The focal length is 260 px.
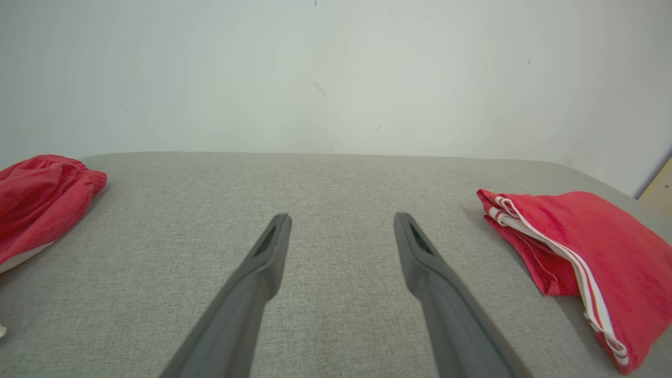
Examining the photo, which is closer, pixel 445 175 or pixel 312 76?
pixel 445 175

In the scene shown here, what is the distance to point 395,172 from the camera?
394 mm

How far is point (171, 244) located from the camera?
0.751 ft

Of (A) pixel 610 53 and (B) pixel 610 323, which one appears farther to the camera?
(A) pixel 610 53

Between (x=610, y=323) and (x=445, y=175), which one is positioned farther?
(x=445, y=175)

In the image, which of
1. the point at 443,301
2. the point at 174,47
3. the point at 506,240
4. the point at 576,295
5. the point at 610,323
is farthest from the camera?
the point at 174,47

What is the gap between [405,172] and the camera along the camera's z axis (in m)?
0.402

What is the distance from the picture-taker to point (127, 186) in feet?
1.009

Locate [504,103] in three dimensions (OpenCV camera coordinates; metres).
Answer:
(0.482, -0.222, 0.718)

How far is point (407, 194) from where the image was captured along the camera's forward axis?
0.338m

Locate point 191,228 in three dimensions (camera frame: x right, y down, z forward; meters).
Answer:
(-0.138, 0.045, 0.249)

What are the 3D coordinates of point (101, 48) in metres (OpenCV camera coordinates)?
(-0.462, -0.265, 0.491)

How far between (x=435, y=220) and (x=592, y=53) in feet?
2.774

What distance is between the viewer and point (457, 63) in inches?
25.12

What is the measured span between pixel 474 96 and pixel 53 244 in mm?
837

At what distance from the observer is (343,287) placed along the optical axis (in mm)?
206

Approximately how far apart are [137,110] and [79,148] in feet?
0.582

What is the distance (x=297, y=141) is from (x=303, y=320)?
525mm

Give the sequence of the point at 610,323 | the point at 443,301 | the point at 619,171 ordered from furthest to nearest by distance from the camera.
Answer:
1. the point at 619,171
2. the point at 610,323
3. the point at 443,301

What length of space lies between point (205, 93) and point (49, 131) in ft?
1.191

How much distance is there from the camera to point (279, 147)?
651 millimetres

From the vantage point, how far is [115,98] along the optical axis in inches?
21.27

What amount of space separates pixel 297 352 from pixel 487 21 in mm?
766
